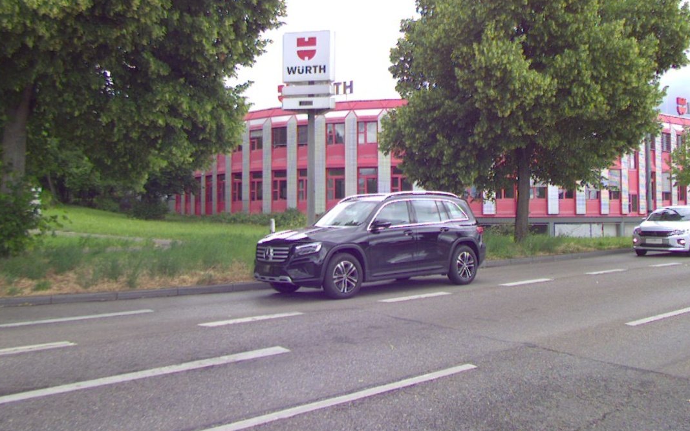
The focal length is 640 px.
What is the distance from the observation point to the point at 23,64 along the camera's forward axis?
35.9 ft

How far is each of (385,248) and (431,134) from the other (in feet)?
30.1

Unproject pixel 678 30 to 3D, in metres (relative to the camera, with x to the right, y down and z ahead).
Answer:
(9.82, -5.26, 18.80)

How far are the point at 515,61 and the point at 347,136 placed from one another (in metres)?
24.8

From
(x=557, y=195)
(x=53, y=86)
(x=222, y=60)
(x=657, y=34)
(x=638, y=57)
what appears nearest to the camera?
(x=53, y=86)

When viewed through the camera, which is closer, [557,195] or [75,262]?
[75,262]

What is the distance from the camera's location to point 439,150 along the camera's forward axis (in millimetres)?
18752

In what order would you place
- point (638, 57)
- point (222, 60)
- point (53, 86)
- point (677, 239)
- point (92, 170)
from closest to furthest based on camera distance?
point (53, 86), point (222, 60), point (92, 170), point (638, 57), point (677, 239)

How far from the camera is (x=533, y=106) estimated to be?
687 inches

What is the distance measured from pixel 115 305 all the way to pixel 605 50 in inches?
545

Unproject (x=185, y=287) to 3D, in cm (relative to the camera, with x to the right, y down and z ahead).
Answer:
(-278, 121, 1124)

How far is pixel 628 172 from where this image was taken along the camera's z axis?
141ft

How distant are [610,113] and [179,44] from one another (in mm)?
11655

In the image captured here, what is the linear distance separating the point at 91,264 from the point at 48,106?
9.25ft

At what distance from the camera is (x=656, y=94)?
21.3 m

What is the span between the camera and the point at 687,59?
749 inches

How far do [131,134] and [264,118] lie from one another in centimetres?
3180

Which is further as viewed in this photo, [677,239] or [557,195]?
[557,195]

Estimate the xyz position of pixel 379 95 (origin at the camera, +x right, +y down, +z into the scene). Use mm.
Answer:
(2179, -7240, 40185)

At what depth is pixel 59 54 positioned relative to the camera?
393 inches

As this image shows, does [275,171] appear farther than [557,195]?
Yes

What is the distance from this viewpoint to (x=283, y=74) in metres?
27.1

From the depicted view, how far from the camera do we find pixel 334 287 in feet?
32.8
